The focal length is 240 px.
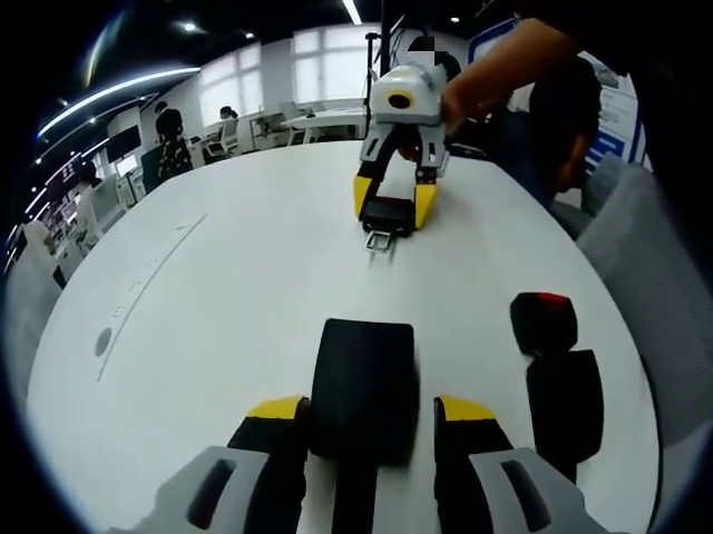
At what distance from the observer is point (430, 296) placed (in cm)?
18.5

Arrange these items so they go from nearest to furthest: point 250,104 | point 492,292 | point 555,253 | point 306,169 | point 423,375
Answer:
point 423,375, point 492,292, point 555,253, point 306,169, point 250,104

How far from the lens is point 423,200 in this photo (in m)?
0.229

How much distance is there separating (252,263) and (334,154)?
0.413 metres

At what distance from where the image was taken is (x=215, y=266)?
21.8cm

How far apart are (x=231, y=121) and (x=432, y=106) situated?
14.387 ft

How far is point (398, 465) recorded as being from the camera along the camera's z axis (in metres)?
0.100

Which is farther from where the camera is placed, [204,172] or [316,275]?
[204,172]

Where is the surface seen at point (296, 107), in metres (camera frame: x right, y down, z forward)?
(-0.812, -1.993, 1.966)

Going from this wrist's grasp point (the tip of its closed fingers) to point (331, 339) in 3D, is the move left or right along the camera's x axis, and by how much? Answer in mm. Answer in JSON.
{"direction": "left", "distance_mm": 23}

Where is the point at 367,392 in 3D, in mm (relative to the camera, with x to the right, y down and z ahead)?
(-1, 47, 97)

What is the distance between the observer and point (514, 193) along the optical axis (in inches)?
14.06

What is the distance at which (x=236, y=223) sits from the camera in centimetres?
28.0

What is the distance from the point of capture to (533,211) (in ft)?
1.010

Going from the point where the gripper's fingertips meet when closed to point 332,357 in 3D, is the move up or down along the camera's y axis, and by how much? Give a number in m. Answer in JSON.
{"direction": "up", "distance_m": 0.025}

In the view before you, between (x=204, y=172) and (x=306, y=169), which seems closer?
(x=306, y=169)

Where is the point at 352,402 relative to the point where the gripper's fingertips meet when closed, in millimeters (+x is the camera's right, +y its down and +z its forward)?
(-11, -8, -20)

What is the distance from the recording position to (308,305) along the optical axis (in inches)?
7.10

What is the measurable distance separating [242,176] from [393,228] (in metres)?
0.431

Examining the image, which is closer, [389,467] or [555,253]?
[389,467]

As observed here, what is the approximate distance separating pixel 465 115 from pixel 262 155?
1.965 ft

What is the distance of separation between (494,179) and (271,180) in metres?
0.443

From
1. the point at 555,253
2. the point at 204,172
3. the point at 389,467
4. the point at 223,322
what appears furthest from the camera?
the point at 204,172

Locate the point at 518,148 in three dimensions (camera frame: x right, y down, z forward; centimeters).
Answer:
(51.8, -48.4, 60.0)

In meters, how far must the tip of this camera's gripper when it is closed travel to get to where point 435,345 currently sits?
0.059

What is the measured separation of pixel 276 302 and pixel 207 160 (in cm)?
426.6

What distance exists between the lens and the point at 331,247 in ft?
0.758
